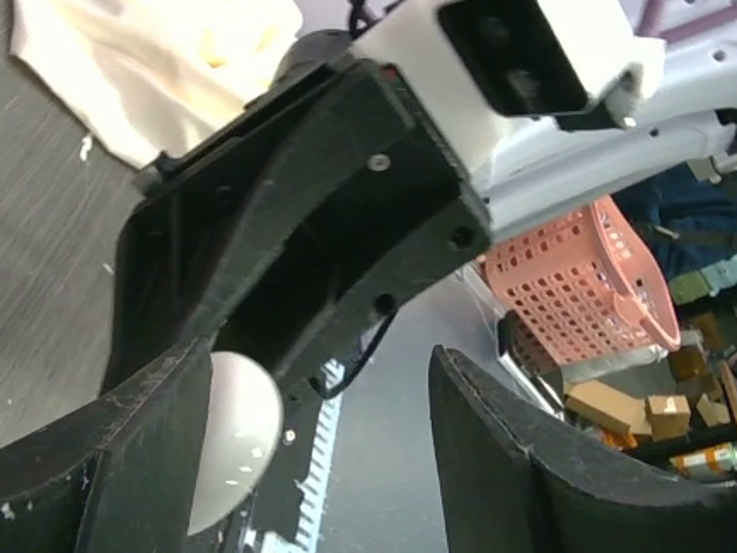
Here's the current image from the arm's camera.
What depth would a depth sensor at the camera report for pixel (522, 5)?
The picture puts pixel (522, 5) at a depth of 17.2 cm.
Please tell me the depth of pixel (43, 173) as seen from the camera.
The camera sees pixel (43, 173) at a depth of 40.1 cm.
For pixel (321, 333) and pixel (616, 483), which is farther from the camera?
From the camera's viewpoint, the farther of pixel (321, 333) and pixel (616, 483) is pixel (321, 333).
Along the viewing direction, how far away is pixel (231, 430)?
From the look of it, pixel (231, 430) is 15.8 cm from the camera.
